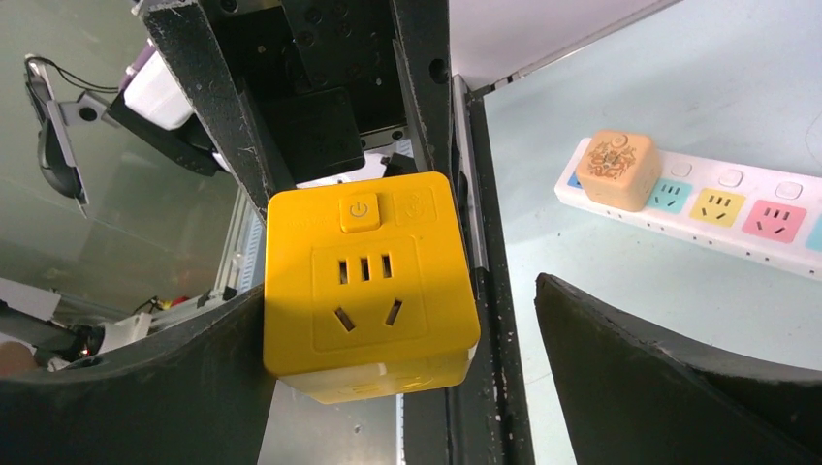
1. A hand reaching in from which edge of the photo is less likely to knock the white power strip at [741, 208], right or left?
left
2. Were the white power strip at [741, 208] dragged directly away from the gripper, would it drift left or right in this view?
right
3. Which of the white power strip at [741, 208] or the yellow cube plug at [372, 328] could a straight wire from the camera reach using the shorter length?
the yellow cube plug
4. Were the two exactly the same model, which would appear tinier in this gripper's view, the yellow cube plug at [372, 328] or the white power strip at [741, 208]?
the white power strip
